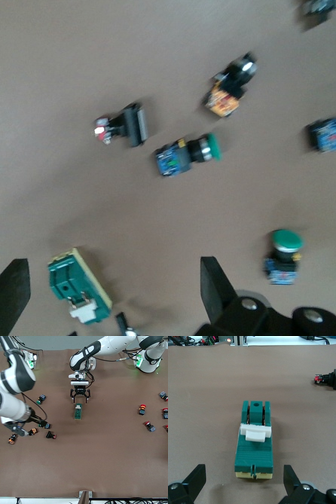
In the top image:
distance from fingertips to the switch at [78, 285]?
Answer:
0.283 m from the fingertips.
